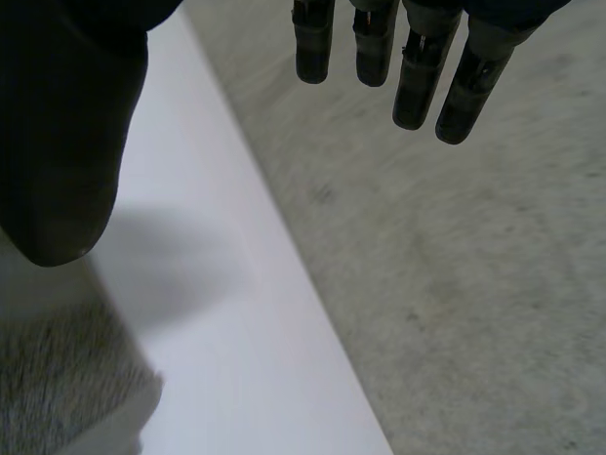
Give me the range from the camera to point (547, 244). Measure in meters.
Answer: about 0.462 meters
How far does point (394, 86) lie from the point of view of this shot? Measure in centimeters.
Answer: about 50.7 centimeters
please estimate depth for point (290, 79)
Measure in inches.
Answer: about 21.6 inches
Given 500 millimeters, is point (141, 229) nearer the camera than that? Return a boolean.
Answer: true
